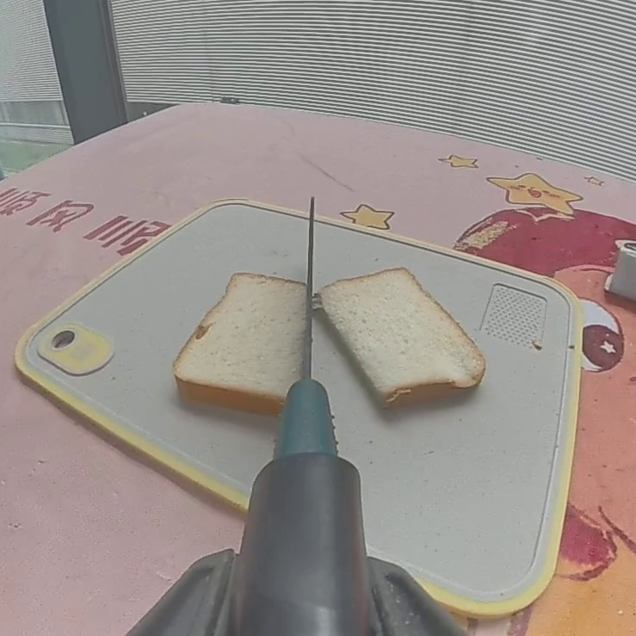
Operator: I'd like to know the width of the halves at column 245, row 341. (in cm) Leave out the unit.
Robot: 4.9
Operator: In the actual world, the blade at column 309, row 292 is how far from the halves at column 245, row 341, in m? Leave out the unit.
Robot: 0.041
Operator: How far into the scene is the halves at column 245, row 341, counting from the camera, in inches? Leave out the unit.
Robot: 7.6
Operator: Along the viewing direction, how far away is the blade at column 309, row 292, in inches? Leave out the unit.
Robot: 8.3
